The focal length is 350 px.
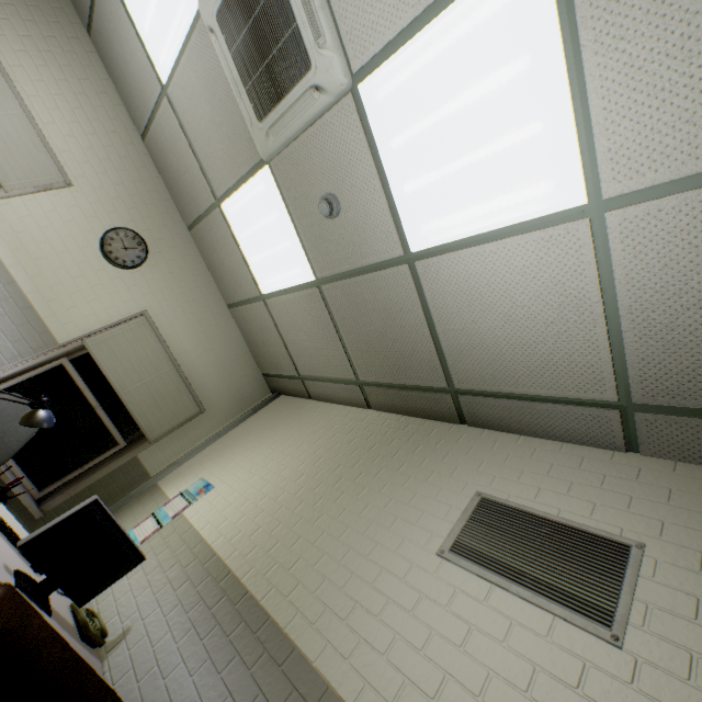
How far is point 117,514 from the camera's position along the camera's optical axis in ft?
11.0

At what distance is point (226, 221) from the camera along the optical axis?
3525 millimetres

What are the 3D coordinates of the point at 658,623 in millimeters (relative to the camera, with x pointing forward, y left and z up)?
(1221, -1070, -948)

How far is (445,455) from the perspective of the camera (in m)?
2.40

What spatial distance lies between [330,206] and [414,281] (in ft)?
2.51

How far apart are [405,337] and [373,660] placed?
182 cm

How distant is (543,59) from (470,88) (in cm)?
30

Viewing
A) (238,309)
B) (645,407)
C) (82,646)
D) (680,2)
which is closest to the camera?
(680,2)

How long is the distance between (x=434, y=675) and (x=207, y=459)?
304 centimetres

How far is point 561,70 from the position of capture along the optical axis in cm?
134

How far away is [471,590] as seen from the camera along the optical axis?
5.08 feet

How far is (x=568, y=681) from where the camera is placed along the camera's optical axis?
3.85ft

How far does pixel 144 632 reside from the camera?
6.57 ft

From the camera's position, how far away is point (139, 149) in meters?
3.88

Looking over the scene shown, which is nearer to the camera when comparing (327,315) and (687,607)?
(687,607)

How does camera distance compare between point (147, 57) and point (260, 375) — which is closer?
point (147, 57)

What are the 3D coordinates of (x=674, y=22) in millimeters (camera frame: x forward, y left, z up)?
(1112, -1024, 1041)

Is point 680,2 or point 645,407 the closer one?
point 680,2

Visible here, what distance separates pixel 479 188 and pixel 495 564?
70.4 inches

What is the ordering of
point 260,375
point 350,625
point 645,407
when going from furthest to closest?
1. point 260,375
2. point 645,407
3. point 350,625

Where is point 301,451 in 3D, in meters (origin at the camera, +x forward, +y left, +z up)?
(3.17, 0.45, -0.91)

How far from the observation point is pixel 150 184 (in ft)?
13.0

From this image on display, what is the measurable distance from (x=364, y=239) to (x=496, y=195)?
0.93m
